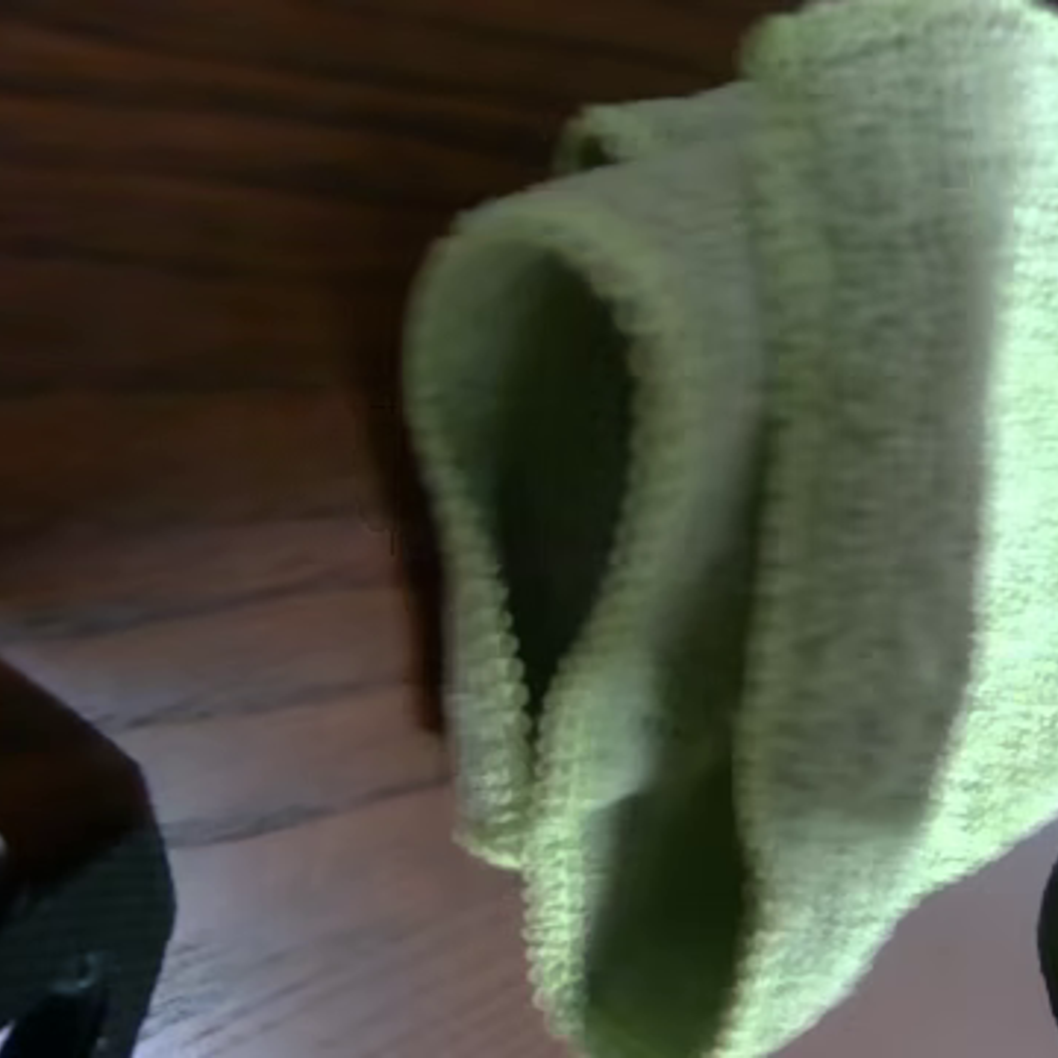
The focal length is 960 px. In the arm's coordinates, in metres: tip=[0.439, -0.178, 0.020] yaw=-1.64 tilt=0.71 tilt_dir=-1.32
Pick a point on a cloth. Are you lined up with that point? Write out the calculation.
Cloth: at (847, 357)
Spot straight below the gripper: (575, 858)
Error right in the image: about 0.011 m
Error up in the image: about 0.052 m
Image right, in the arm's axes = (cos(yaw), sin(yaw)) = (cos(-1.64), sin(-1.64)) = (-0.069, -0.998)
Image up, in the arm's axes = (-sin(yaw), cos(yaw)) = (0.998, -0.069)
Move = error right * image right + error up * image up = 0.011 * (-0.069, -0.998) + 0.052 * (0.998, -0.069) = (0.051, -0.015) m
Target = tip + move = (0.439, -0.178) + (0.051, -0.015) = (0.490, -0.193) m
Length of the move = sqrt(0.051^2 + (-0.015)^2) = 0.053 m
Lined up (within 0.02 m)? 0.053 >= 0.02, so no
